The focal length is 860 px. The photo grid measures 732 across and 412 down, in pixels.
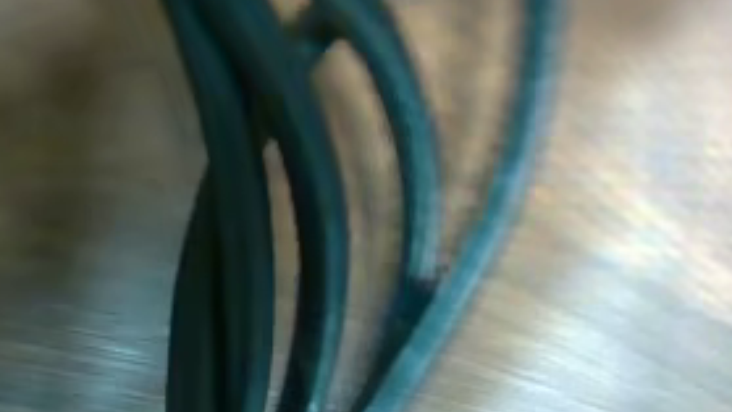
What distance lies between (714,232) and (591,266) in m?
0.054

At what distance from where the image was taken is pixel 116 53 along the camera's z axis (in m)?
0.098

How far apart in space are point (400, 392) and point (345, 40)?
7.1 centimetres

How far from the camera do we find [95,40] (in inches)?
3.77

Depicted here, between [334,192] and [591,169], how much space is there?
8.0 centimetres

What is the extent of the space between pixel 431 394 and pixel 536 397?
0.129 feet

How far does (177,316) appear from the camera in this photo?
0.107 meters

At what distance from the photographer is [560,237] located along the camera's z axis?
182mm

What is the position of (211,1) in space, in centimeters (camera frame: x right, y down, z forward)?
(-1.8, -2.3, 9.8)

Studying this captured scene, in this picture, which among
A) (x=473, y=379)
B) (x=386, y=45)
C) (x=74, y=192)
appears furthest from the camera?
(x=473, y=379)

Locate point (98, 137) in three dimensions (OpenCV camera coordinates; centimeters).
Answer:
(-3.2, -0.8, 10.0)

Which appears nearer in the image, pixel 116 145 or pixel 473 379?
pixel 116 145

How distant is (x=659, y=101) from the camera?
7.53 inches

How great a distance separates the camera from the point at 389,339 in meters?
0.152

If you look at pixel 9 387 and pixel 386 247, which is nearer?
pixel 9 387

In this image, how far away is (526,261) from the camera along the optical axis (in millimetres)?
176

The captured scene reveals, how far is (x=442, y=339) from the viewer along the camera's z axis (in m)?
0.164

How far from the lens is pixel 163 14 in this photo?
3.98 inches

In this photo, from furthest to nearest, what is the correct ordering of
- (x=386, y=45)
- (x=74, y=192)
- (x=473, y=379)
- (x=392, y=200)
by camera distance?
(x=473, y=379)
(x=392, y=200)
(x=386, y=45)
(x=74, y=192)

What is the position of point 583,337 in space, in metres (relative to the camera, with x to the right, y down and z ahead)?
(0.048, 0.030, 0.204)

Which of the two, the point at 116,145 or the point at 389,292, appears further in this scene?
the point at 389,292

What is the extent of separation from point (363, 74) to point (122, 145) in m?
0.040

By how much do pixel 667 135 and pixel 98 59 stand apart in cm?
13.8
